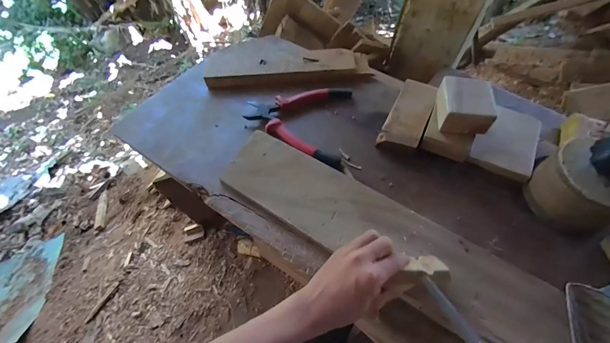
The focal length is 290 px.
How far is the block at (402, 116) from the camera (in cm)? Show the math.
Edge pixels: (422, 82), (394, 150)
Real span across the line of sight ≈ 11.6 cm
Span in the image = √((422 − 394)² + (150 − 82)²) = 74 px
Depth = focal length × real span / span in the image = 290 × 11.6 / 74 = 45.5 cm
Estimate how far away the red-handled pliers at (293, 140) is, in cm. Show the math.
Edge pixels: (247, 101), (342, 170)
Real span across the line of sight ≈ 19.2 cm
Span in the image = √((342 − 247)² + (170 − 101)²) = 117 px
Depth = focal length × real span / span in the image = 290 × 19.2 / 117 = 47.6 cm
